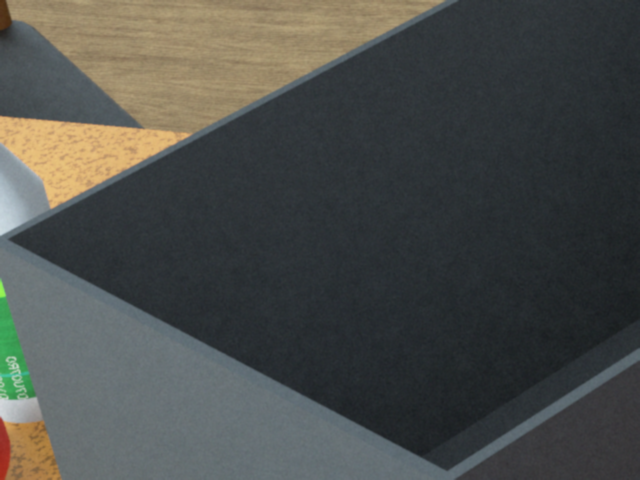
Please give distance of the surface at x=122, y=11 from the surface at x=449, y=158. Reply in plain English.
Straight-line distance, the surface at x=122, y=11 to the surface at x=449, y=158: 9.0 ft.

Please give distance of the surface at x=255, y=203 from the surface at x=503, y=341. Reply in plain English.
Straight-line distance, the surface at x=255, y=203 to the surface at x=503, y=341: 0.6 ft.

Please give distance of the surface at x=626, y=237 from the surface at x=506, y=293. Reply in plain English.
Straight-line distance, the surface at x=626, y=237 to the surface at x=506, y=293: 0.3 ft.

Would you say the surface at x=88, y=442 is behind the surface at x=626, y=237, depth-wise, from the camera's view? Reply YES or NO.
NO

For this image, is the surface at x=122, y=11 less than 24 ft away from the camera? Reply YES or NO.
YES

Give the depth of the surface at x=503, y=341 relative to the camera. Answer in a sentence.
In this image, the depth of the surface at x=503, y=341 is roughly 4.2 ft.

